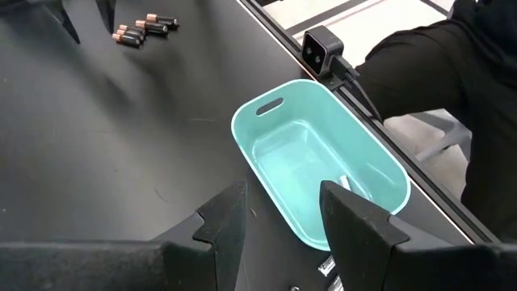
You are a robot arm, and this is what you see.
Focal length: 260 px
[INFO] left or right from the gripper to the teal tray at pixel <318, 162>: Right
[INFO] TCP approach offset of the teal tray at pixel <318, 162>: 0.170 m
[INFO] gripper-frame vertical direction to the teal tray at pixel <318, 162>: Down
